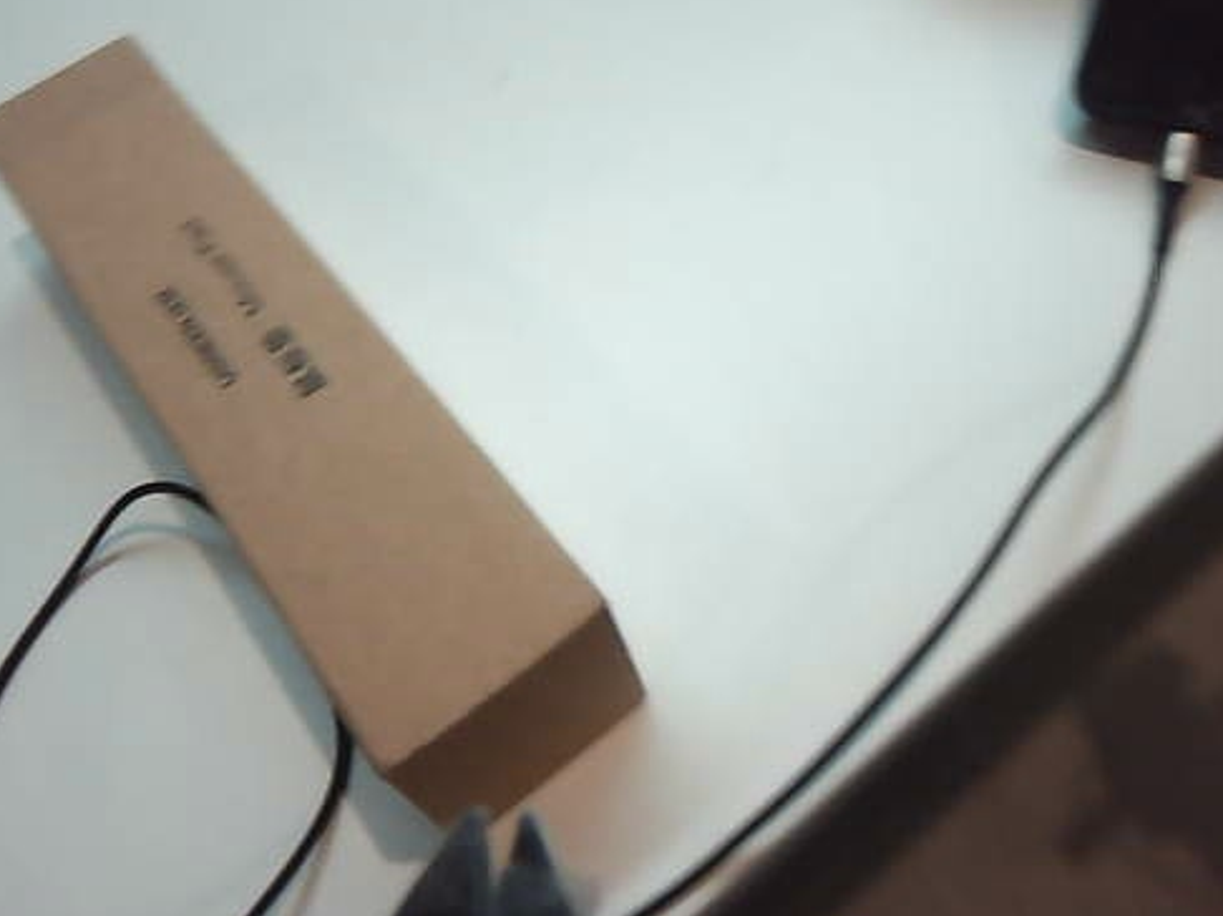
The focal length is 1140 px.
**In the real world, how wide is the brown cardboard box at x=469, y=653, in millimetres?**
Just about 63 millimetres.

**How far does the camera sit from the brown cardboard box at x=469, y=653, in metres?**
The depth is 0.273 metres.

